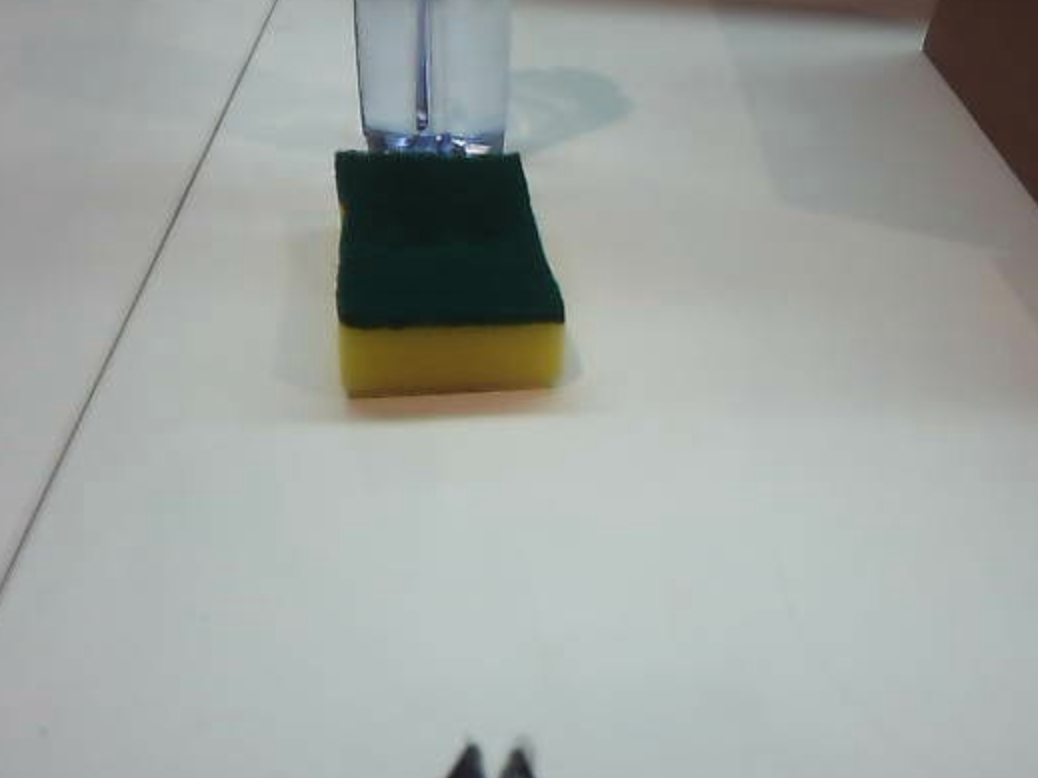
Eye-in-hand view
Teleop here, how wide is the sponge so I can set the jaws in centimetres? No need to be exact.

7

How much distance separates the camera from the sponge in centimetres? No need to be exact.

28

